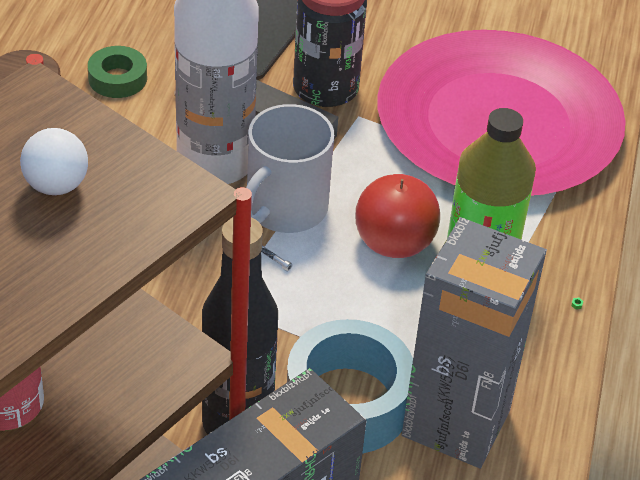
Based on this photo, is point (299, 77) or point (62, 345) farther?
point (299, 77)

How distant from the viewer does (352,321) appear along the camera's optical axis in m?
1.359

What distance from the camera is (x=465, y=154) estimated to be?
4.559ft

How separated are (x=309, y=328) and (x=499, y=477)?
221mm

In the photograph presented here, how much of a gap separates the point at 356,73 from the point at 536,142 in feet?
0.637

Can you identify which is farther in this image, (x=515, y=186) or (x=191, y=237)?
(x=515, y=186)

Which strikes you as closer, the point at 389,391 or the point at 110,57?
the point at 389,391

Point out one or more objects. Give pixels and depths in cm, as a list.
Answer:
- mug (290, 182): 144.6 cm

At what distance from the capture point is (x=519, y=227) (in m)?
1.418

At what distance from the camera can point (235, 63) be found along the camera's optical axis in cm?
143.0

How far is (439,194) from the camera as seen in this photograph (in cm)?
154.1

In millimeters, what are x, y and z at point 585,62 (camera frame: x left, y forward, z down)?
(-278, 1661, -186)

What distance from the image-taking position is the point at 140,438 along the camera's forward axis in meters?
1.099

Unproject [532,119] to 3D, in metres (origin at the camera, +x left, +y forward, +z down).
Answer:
(-0.217, 1.617, -0.123)

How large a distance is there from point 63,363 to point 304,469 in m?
0.207

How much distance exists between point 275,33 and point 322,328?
0.449 metres

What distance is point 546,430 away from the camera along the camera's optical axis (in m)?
1.351

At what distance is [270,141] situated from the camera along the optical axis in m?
1.505
